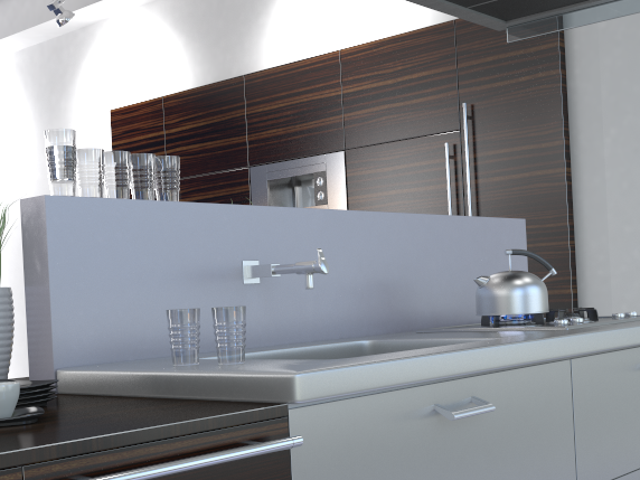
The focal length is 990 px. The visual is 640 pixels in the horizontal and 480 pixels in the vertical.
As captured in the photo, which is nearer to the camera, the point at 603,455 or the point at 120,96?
the point at 603,455

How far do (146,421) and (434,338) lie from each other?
131cm

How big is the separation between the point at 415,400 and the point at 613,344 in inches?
36.2

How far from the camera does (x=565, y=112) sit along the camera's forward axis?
200 inches

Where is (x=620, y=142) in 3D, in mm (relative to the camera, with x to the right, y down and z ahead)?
(1466, -472, 4916)

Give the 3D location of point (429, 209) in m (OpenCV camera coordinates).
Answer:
(0.61, -0.17, 5.56)

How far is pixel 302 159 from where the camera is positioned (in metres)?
6.17

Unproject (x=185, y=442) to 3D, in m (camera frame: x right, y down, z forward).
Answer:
(-0.21, 0.32, 1.56)

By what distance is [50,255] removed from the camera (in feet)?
7.28

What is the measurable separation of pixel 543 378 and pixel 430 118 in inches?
128

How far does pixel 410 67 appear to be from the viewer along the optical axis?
5.65m

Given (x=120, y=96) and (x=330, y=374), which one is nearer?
(x=330, y=374)

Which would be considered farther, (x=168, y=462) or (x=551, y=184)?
(x=551, y=184)

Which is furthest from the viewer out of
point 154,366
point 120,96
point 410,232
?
point 120,96

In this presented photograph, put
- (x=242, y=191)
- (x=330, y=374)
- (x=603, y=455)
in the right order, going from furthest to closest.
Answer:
(x=242, y=191), (x=603, y=455), (x=330, y=374)

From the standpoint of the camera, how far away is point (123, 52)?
7.39m

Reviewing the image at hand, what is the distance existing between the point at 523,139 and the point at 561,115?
0.77 ft

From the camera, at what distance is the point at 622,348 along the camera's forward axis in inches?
112

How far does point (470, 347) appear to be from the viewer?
2.21 meters

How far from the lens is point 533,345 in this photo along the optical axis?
2.39 m

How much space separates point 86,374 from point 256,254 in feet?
2.41

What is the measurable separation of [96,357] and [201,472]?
2.61 ft

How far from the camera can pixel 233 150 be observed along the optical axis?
656 cm
